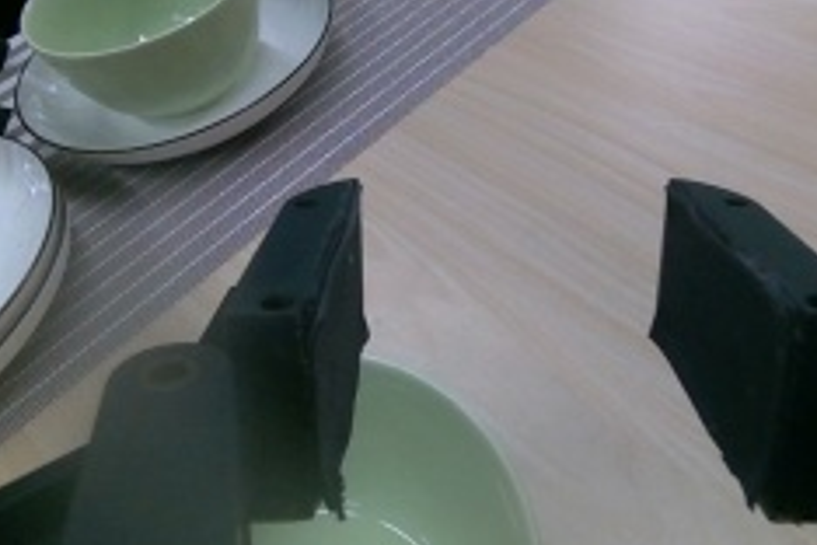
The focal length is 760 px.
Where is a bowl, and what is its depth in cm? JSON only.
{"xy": [141, 15], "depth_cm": 44.5}
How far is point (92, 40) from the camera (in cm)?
42.2
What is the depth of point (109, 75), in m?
0.36
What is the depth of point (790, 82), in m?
0.36
